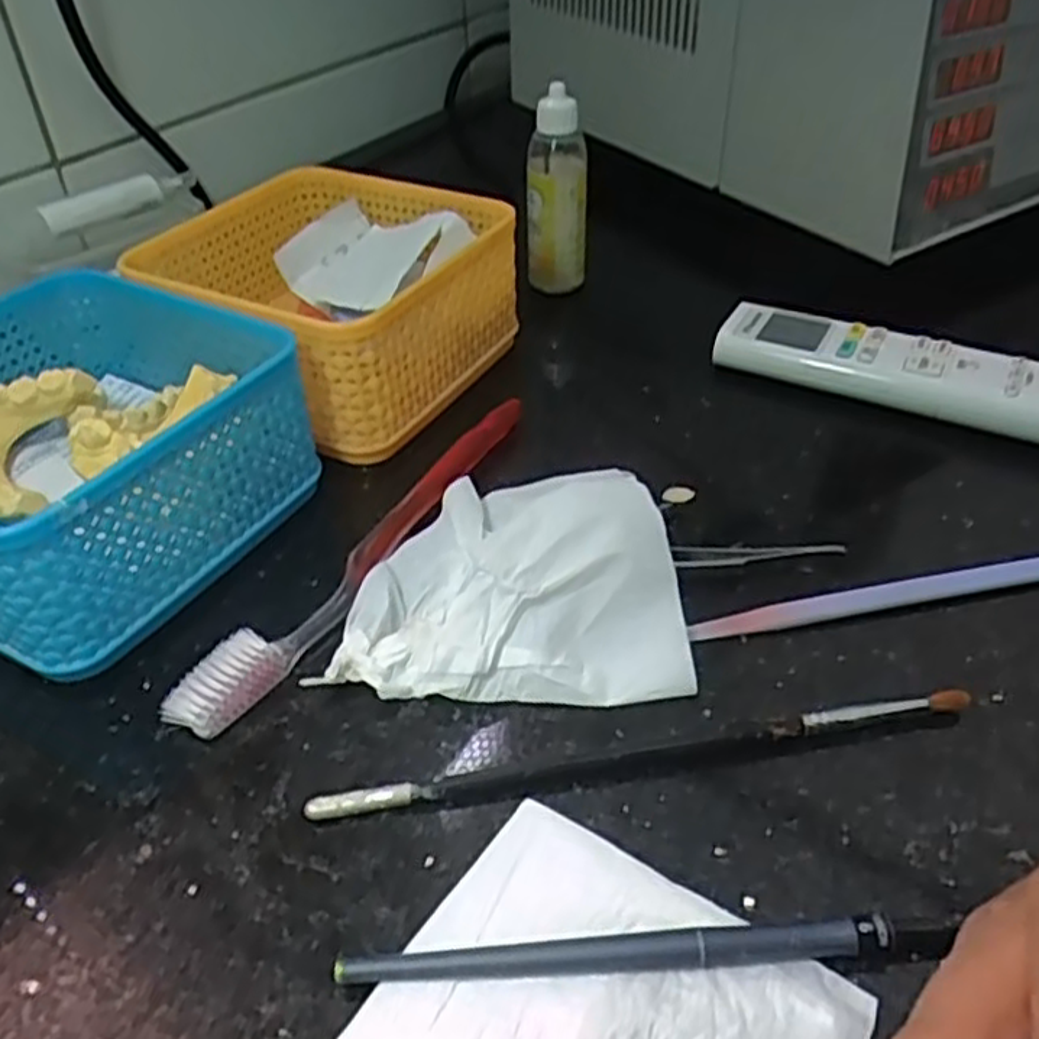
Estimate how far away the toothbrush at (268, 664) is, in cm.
32.4
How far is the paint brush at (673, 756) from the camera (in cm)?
25.7
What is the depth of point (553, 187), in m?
0.485
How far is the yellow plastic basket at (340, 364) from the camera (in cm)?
40.7
